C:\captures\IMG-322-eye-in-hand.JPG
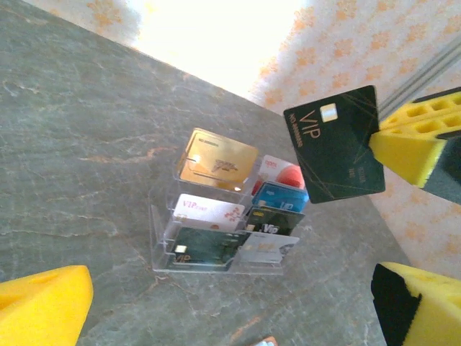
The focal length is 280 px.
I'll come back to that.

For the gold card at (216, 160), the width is 5.8cm.
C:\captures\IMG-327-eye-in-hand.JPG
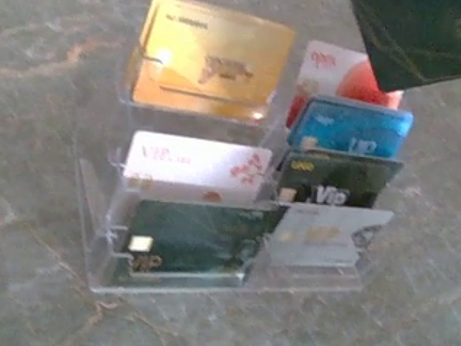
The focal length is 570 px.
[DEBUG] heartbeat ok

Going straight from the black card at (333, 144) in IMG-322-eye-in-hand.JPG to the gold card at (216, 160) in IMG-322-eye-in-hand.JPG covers 16.1cm.
